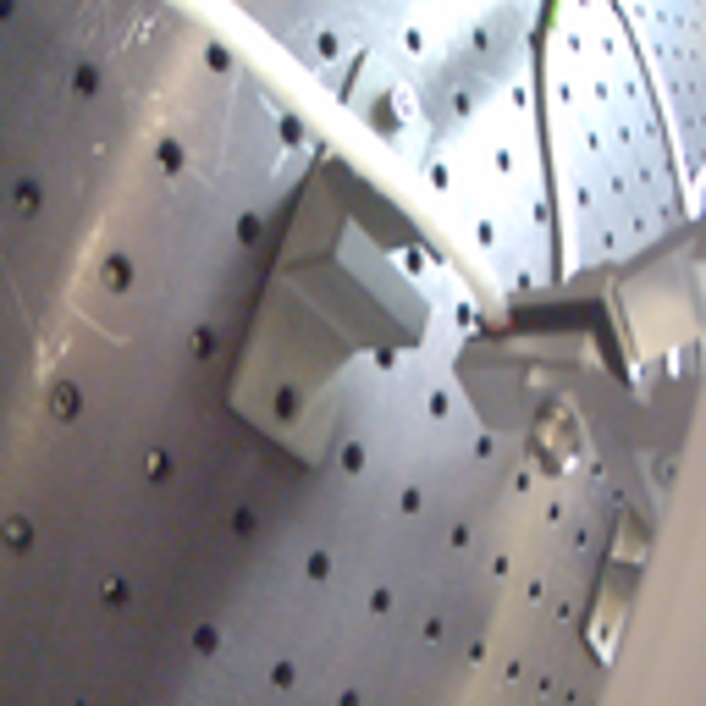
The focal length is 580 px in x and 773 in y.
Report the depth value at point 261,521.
I'd estimate 5.6 inches.

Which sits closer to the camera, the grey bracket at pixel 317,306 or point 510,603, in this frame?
The grey bracket at pixel 317,306, it seems.

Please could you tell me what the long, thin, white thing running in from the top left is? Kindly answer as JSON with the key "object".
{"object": "cable"}

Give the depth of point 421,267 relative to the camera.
The camera is 6.9 inches from point 421,267.

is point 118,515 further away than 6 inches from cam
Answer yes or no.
no

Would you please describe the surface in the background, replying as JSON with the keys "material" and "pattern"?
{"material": "metal", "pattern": "regular grid of small round holes"}

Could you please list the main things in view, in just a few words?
Perforated metal surface, metal brackets, cables, screws

